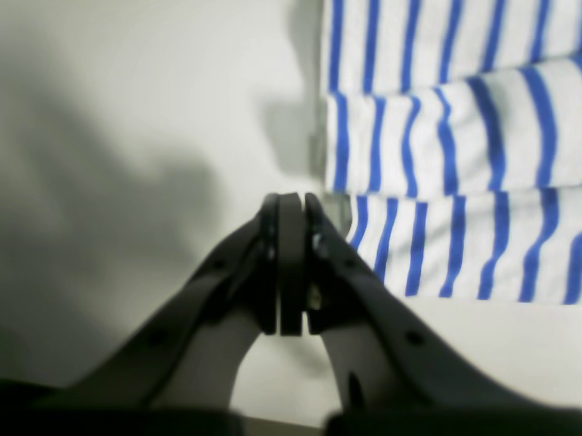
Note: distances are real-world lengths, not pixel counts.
[INFO] distance the spot at (537, 215) to the spot at (305, 386): 157 mm
[INFO] viewer distance to the spot at (493, 335): 166 mm
[INFO] sensor-to-spot at (537, 215) distance: 151 mm
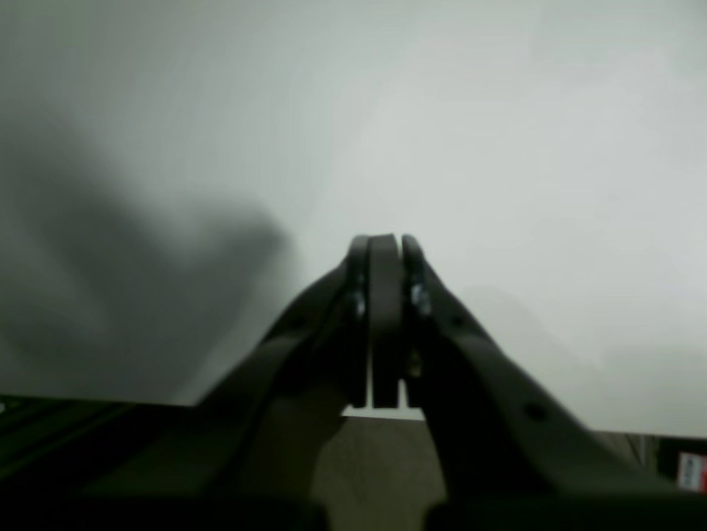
[INFO] distance the spot at (298, 193) to the spot at (234, 57): 78 mm
[INFO] viewer distance to the spot at (298, 193): 207 mm
[INFO] sensor-to-spot at (160, 110) distance: 234 mm
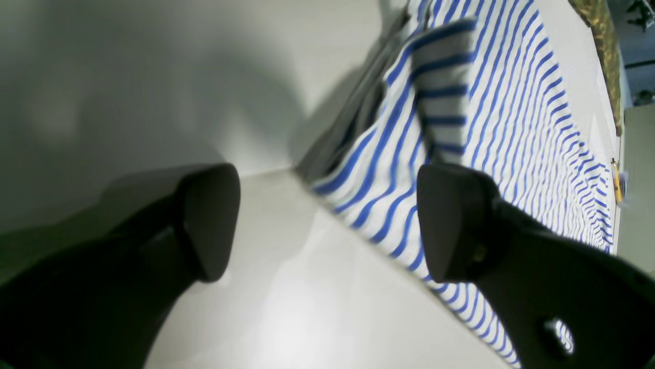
[INFO] distance the spot at (109, 155) to the spot at (144, 39): 46 mm
[INFO] viewer distance to the spot at (545, 17): 406 mm
[INFO] sensor-to-spot at (625, 127) distance: 897 mm
